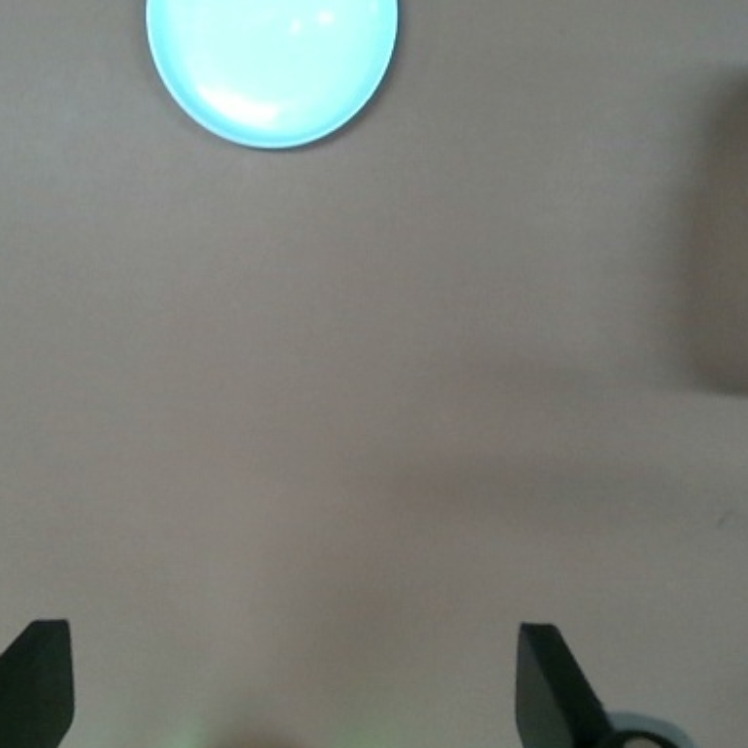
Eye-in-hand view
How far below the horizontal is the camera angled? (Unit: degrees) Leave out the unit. 79
